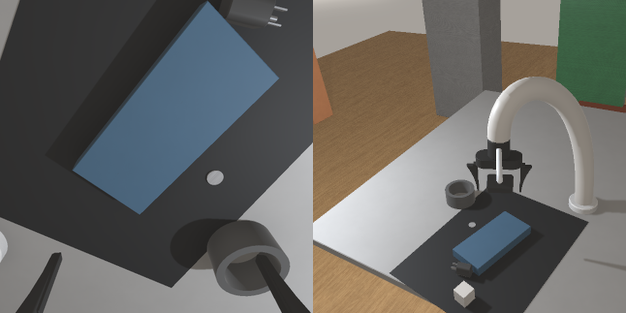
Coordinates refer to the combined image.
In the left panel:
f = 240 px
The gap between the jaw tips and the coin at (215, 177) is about 20.5 cm.
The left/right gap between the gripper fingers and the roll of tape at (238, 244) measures 12.0 cm right.
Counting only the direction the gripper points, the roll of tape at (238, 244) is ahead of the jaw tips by 13.8 cm.
